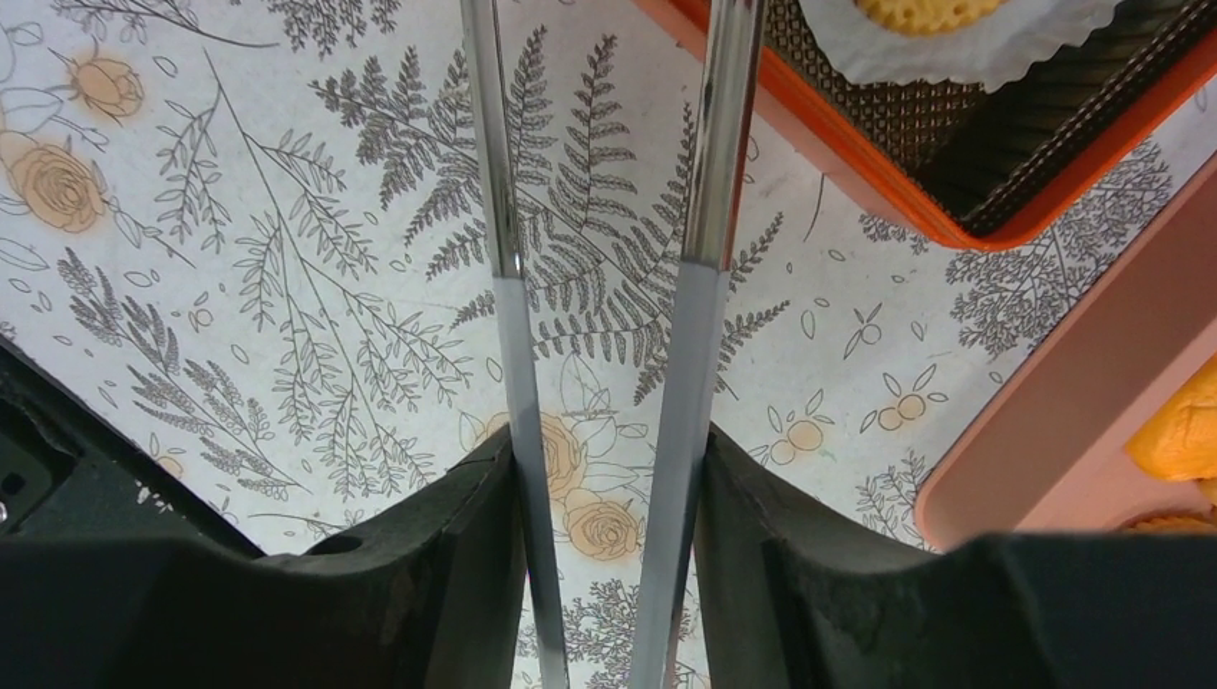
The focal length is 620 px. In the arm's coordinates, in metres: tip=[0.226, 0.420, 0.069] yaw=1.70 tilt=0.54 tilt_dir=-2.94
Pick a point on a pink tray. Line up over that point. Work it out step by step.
Pink tray: at (1036, 472)
Spot straight below the gripper: (621, 344)
Offset right in the picture ~ 0.126 m
Offset up in the picture ~ -0.031 m
Picture right, in the arm's axes = (cos(yaw), sin(yaw)) = (cos(1.70), sin(1.70)) = (-0.129, 0.992)
Picture up, in the arm's axes = (-sin(yaw), cos(yaw)) = (-0.992, -0.129)
Move = offset right * picture right + offset up * picture up = 0.126 * (-0.129, 0.992) + (-0.031) * (-0.992, -0.129) = (0.014, 0.129) m
Goal = tip + move = (0.226, 0.420) + (0.014, 0.129) = (0.240, 0.549) m
Distance to move = sqrt(0.014**2 + 0.129**2) = 0.130 m
Lined up before the move (within 0.02 m)? 0.130 >= 0.02, so no
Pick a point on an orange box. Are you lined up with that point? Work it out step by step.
Orange box: at (797, 108)
Spot straight below the gripper: (621, 344)
Offset right in the picture ~ 0.041 m
Offset up in the picture ~ 0.071 m
Picture right, in the arm's axes = (cos(yaw), sin(yaw)) = (cos(1.70), sin(1.70)) = (-0.129, 0.992)
Picture up, in the arm's axes = (-sin(yaw), cos(yaw)) = (-0.992, -0.129)
Move = offset right * picture right + offset up * picture up = 0.041 * (-0.129, 0.992) + 0.071 * (-0.992, -0.129) = (-0.076, 0.032) m
Goal = tip + move = (0.226, 0.420) + (-0.076, 0.032) = (0.150, 0.452) m
Distance to move = sqrt((-0.076)**2 + 0.032**2) = 0.082 m
Lined up (within 0.02 m)? 0.082 >= 0.02, so no
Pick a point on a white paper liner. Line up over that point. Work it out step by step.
White paper liner: at (986, 53)
Spot straight below the gripper: (621, 344)
Offset right in the picture ~ 0.094 m
Offset up in the picture ~ 0.086 m
Picture right, in the arm's axes = (cos(yaw), sin(yaw)) = (cos(1.70), sin(1.70)) = (-0.129, 0.992)
Picture up, in the arm's axes = (-sin(yaw), cos(yaw)) = (-0.992, -0.129)
Move = offset right * picture right + offset up * picture up = 0.094 * (-0.129, 0.992) + 0.086 * (-0.992, -0.129) = (-0.097, 0.082) m
Goal = tip + move = (0.226, 0.420) + (-0.097, 0.082) = (0.129, 0.502) m
Distance to move = sqrt((-0.097)**2 + 0.082**2) = 0.127 m
Lined up before the move (within 0.02 m)? 0.127 >= 0.02, so no
